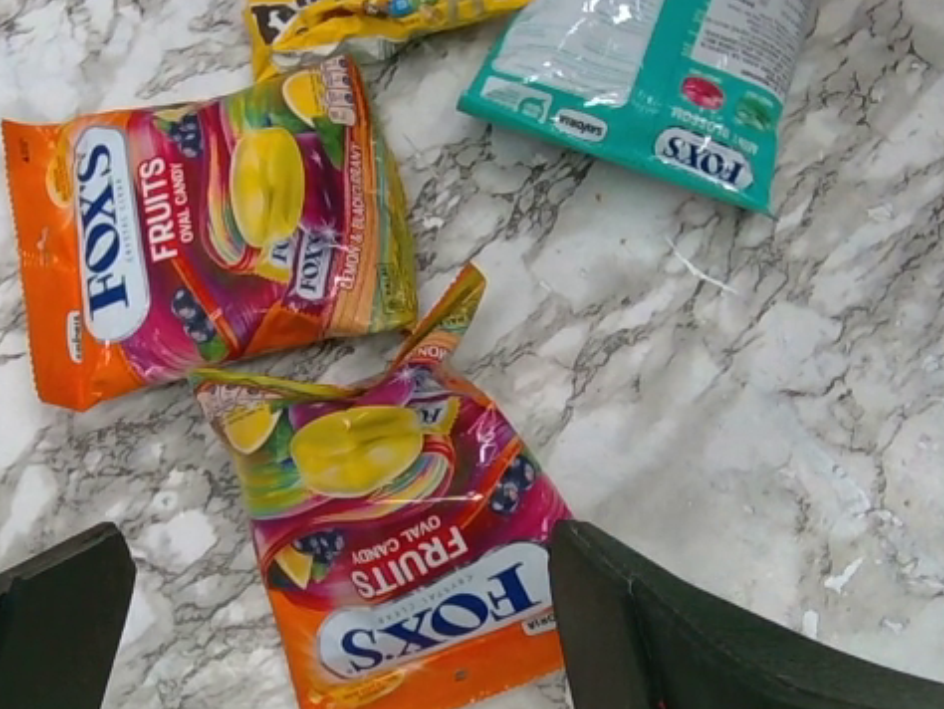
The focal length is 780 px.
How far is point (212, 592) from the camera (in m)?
0.323
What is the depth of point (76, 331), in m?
0.322
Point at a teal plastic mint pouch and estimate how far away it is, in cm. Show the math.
Location: (650, 62)
Edges: (517, 20), (788, 82)
Apparent size = √((788 - 517)² + (82 - 20)²) = 278 px
Real size ≈ 11.6 cm
Distance = focal length · real size / apparent size = 780 · 11.6 / 278 = 32.5 cm
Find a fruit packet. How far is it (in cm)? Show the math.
Location: (401, 506)
Edges: (257, 549), (538, 465)
Apparent size = √((538 - 257)² + (549 - 465)²) = 293 px
Real size ≈ 11.1 cm
Distance = focal length · real size / apparent size = 780 · 11.1 / 293 = 29.5 cm
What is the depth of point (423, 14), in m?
0.328
